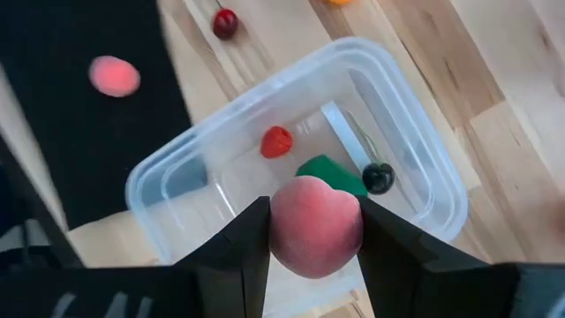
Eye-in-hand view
Input: Under the convention that brightness falls off with distance from the lens in a depth image, which object shows up more brightly, the pink peach or the dark cherry located at (378, 179)?
Output: the pink peach
Input: To slide the dark cherry located at (378, 179) horizontally in the image until it touches the small red strawberry located at (277, 140), which way does the dark cherry located at (378, 179) move, left or right?
Output: left
Input: If a depth cutoff kept only the closer of the pink peach and the small red strawberry located at (277, 140), would the pink peach be cut out?
Output: no
Input: Someone directly in front of the camera, looking back at it, wants to face the dark cherry located at (378, 179). Should they turn left or right?
Output: left
